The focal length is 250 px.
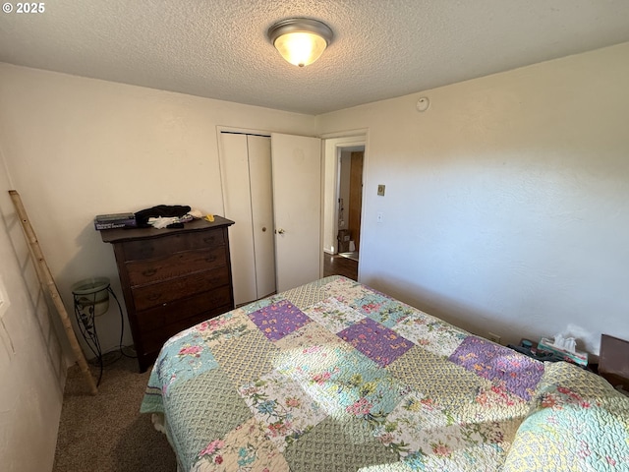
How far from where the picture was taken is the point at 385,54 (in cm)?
144

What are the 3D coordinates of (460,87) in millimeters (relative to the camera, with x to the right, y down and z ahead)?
(1117, -1139, 1902)

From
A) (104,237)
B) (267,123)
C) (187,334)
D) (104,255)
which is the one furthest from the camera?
(267,123)

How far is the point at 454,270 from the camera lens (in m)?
2.15

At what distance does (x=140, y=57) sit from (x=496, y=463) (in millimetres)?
2458

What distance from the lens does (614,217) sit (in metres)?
1.43

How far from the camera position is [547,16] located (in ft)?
3.51

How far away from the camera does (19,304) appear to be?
4.48 ft

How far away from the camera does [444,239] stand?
217 centimetres

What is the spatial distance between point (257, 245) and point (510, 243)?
7.95ft

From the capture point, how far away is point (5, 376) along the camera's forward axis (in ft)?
3.43

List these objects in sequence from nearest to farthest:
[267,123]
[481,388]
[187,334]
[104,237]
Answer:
[481,388], [187,334], [104,237], [267,123]

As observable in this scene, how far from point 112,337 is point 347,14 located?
113 inches

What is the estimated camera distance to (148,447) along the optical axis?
4.63 ft

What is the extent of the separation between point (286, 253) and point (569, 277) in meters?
2.48

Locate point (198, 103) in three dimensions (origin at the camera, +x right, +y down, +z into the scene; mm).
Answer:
(-1059, -1202, 2260)

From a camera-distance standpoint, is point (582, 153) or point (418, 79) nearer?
point (582, 153)

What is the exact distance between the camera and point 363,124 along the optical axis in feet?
8.52

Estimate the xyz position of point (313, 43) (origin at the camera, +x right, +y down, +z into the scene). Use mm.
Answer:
(-7, -918, 1188)

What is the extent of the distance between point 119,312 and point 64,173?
118cm

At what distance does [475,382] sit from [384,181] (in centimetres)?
186

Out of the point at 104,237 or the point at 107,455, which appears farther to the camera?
the point at 104,237

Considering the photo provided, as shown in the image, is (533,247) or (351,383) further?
(533,247)
